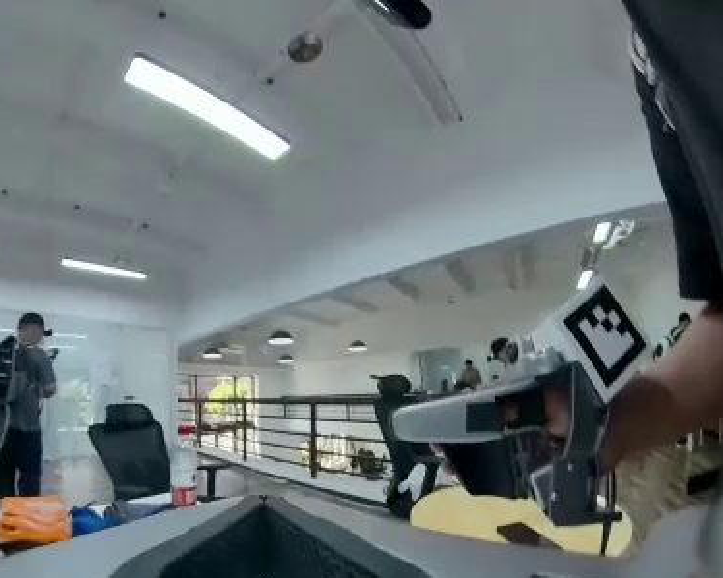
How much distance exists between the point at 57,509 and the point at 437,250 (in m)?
2.927

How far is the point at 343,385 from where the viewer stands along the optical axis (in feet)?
21.593

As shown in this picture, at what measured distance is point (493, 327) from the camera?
6881mm

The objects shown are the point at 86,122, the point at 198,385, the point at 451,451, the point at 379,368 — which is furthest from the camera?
the point at 379,368

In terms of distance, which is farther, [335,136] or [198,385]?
[198,385]

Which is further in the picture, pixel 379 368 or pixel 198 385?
pixel 379 368

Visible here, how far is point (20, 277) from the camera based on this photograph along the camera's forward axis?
277.4 cm

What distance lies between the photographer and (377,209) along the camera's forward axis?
3249mm

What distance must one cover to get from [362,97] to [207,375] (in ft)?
18.216

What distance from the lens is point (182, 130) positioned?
274.4 centimetres

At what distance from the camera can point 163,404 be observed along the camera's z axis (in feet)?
14.264

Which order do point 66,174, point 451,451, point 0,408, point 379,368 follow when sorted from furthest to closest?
point 379,368 → point 66,174 → point 0,408 → point 451,451

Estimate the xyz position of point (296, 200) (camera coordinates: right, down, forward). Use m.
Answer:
(-0.827, -1.232, 3.967)

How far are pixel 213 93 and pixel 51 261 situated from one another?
15.448 feet

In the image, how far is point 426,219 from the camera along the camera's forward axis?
9.601ft

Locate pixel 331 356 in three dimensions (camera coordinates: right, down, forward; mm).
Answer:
(-674, 1603, 6905)

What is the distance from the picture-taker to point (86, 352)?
342.5 centimetres

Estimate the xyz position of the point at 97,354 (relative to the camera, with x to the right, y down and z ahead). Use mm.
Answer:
(-4487, 962, 3595)

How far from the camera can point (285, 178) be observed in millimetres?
3853

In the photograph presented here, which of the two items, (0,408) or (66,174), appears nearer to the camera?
(0,408)

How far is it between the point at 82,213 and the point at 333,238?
3865 millimetres

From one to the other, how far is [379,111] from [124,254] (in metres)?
4.766

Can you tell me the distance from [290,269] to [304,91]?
2044 millimetres
